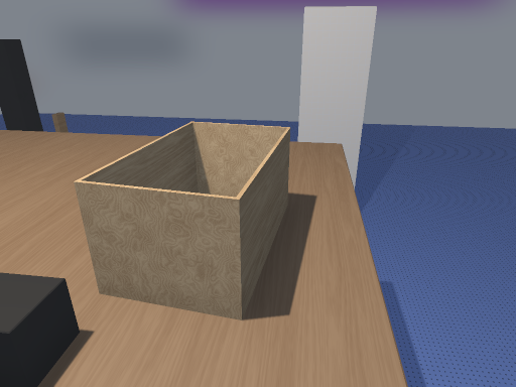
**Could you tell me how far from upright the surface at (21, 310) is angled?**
89°.

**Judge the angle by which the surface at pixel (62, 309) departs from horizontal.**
90°.

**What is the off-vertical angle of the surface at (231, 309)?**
0°.

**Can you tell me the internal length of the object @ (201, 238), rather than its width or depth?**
24.9 centimetres.

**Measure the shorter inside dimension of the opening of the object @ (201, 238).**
14.7 centimetres.

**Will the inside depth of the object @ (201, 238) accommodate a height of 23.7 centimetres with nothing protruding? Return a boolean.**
False

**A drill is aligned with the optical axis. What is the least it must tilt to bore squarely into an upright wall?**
24°.

